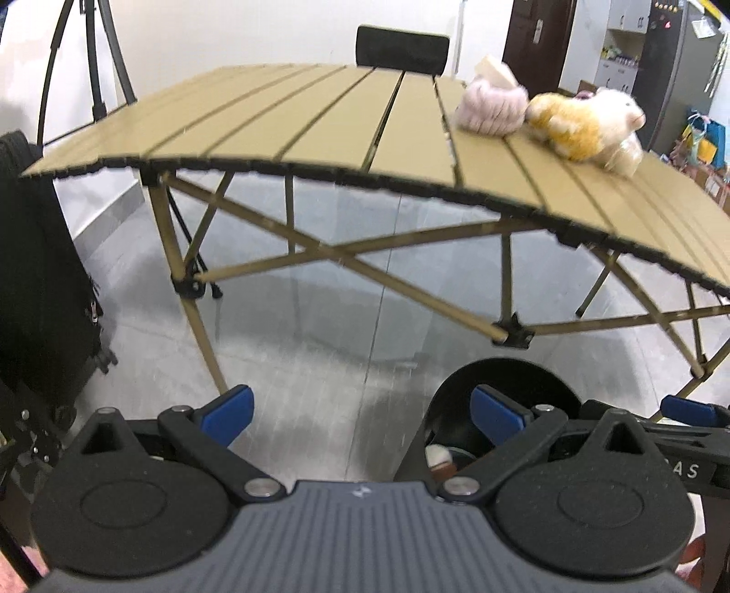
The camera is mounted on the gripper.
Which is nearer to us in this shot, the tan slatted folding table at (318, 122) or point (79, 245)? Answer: the tan slatted folding table at (318, 122)
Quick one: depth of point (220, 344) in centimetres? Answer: roughly 69.3 cm
